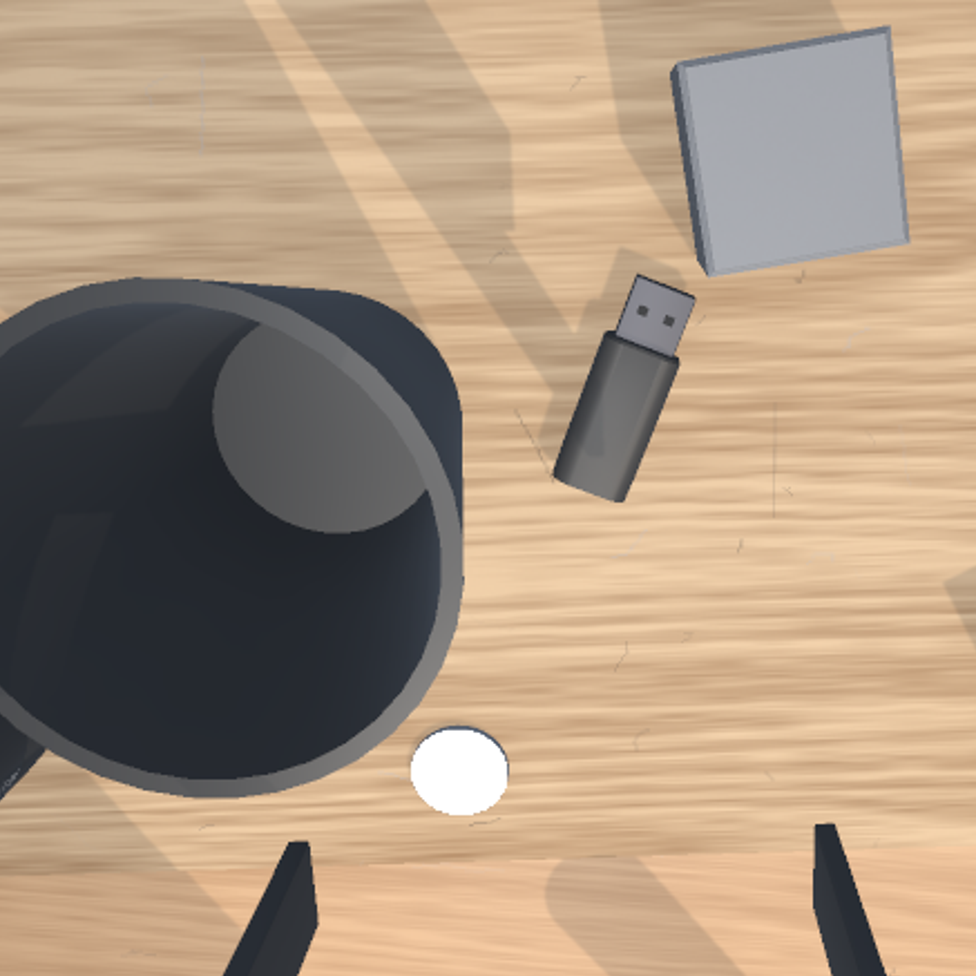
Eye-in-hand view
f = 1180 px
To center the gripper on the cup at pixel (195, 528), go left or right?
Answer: Confirmed: left.
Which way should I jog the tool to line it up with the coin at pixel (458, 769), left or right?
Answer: Left for the coin at pixel (458, 769).
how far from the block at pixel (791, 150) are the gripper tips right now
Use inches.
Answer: I'd put it at 4.6 inches.
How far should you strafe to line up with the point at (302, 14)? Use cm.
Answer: Something like 4.8 centimeters left.
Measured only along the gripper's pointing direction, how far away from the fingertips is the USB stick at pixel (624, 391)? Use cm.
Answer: About 7.4 centimeters, forward only.
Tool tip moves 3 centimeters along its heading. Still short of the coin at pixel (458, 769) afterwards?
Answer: yes
